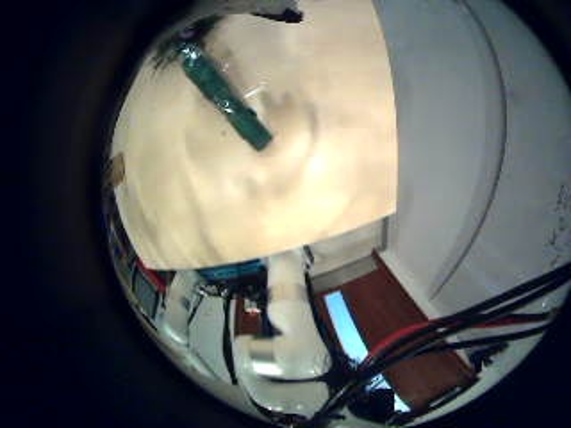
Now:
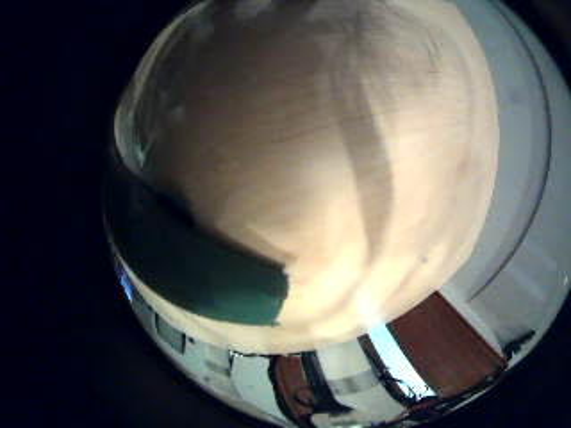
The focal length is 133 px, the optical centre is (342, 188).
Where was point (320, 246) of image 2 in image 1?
[283, 132]
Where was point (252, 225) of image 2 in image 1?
[270, 122]
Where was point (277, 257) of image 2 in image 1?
[272, 132]
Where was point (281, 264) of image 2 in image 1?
[272, 135]
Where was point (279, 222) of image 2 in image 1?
[276, 122]
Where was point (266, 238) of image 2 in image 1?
[272, 126]
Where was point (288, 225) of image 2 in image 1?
[278, 124]
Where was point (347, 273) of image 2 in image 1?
[289, 147]
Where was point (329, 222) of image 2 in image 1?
[287, 125]
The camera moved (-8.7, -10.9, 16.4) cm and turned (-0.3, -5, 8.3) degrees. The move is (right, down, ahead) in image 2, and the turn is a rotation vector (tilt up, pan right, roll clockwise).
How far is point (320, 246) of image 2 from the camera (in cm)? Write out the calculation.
In image 1: (283, 132)
Lens distortion: too large to triangulate
Depth ≈ 5.5 cm
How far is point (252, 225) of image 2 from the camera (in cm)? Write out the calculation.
In image 1: (270, 122)
Lens distortion: too large to triangulate
Depth ≈ 4.2 cm
